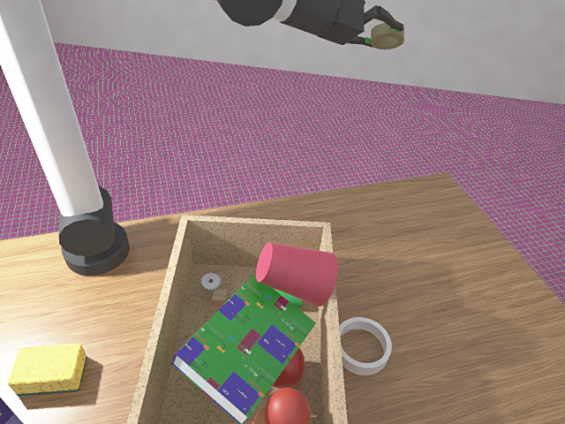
Farther one, the cup at 298,272 or the spot at pixel 311,223? The spot at pixel 311,223
What is the depth value of the sponge at 48,369, in millimetres? A rough figure will do. Spell it out. Six hundred forty millimetres
From the camera, how far is the gear at 211,278, in millimetres? A rough figure will do. Spell it out. Seven hundred seventy-seven millimetres
whats closer to the camera the spot at pixel 178,313 or the spot at pixel 303,5 The spot at pixel 303,5
What's the as-the-crow-flies distance from the sponge at 48,369 to the cup at 298,272, in millimetres? A rough figure will do. Spell it out. Three hundred eighty-eight millimetres
dist the spot at pixel 264,123 to the gear at 211,278, in millimetres? A rough figure will do. Spell it out. One thousand nine hundred ninety-seven millimetres
